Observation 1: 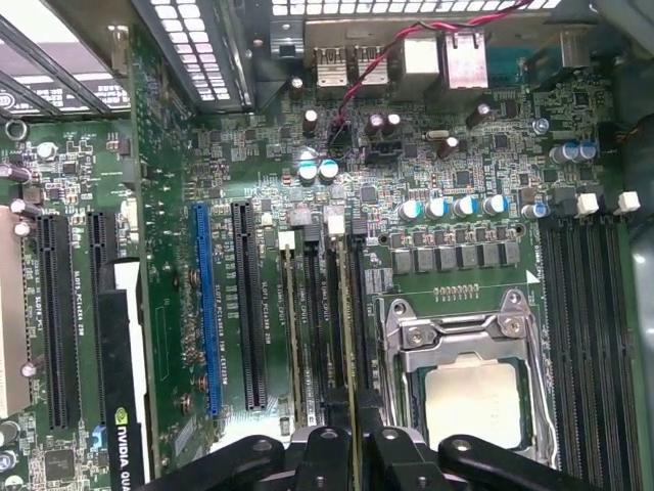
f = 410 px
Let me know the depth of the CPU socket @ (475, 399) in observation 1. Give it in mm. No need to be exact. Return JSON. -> {"estimate_mm": 182}
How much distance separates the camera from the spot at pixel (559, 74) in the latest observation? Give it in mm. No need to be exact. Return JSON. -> {"estimate_mm": 180}
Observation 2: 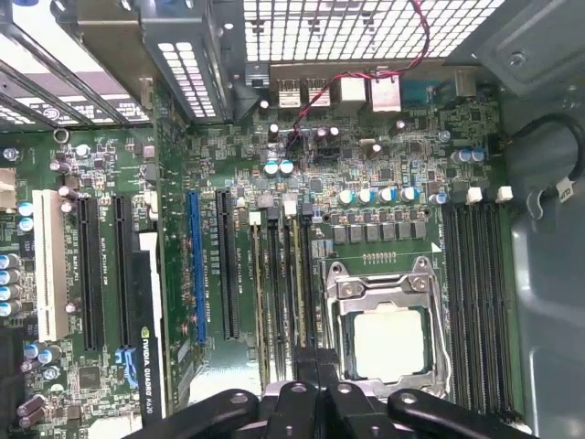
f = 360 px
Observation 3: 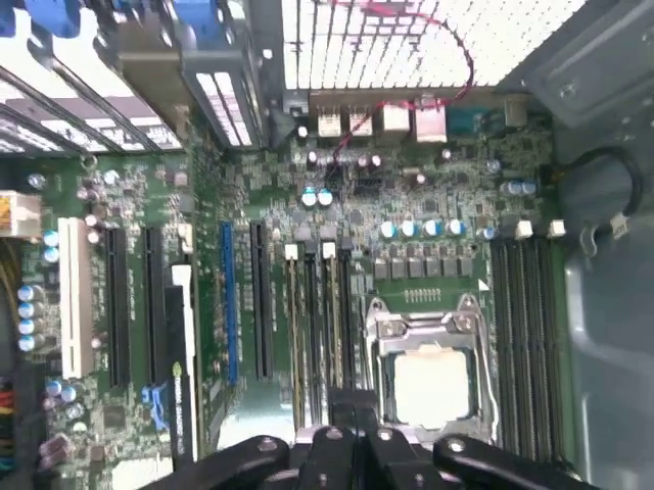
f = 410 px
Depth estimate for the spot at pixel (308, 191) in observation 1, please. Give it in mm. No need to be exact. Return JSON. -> {"estimate_mm": 187}
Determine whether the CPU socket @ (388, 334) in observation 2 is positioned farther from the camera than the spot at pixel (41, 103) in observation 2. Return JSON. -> {"estimate": true}
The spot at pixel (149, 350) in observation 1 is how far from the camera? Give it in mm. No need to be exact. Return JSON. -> {"estimate_mm": 111}
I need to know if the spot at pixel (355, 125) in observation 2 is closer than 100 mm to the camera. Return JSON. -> {"estimate": false}
